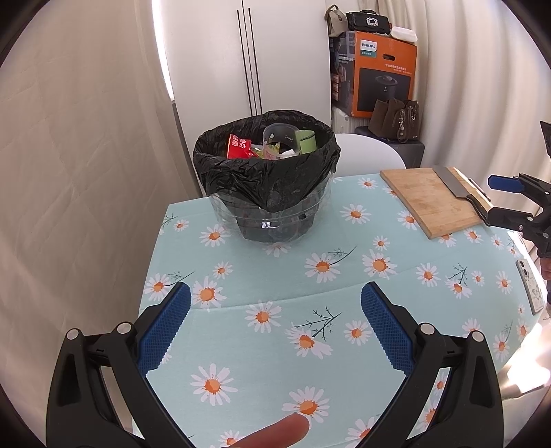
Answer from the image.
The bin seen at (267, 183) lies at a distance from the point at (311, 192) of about 0.073 m.
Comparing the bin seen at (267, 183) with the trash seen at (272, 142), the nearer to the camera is the bin.
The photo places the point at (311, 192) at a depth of 0.302 m.
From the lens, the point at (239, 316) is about 0.303 m away.
